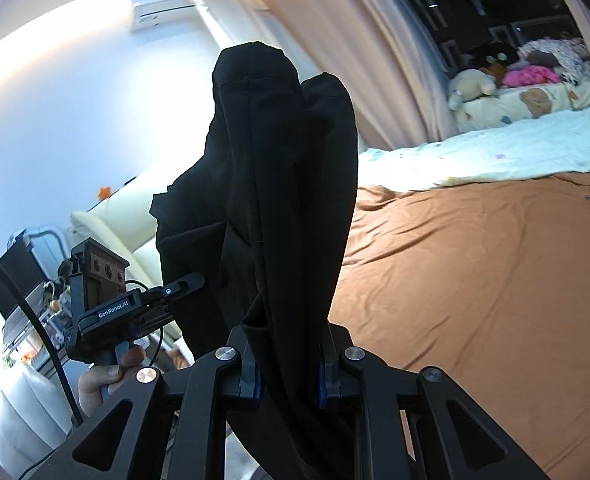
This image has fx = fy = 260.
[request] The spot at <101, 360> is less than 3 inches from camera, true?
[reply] no
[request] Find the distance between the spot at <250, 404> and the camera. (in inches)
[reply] about 2.5 inches
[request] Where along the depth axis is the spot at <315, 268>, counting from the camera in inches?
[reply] about 3.3 inches
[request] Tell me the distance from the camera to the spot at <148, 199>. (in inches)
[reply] about 37.3 inches
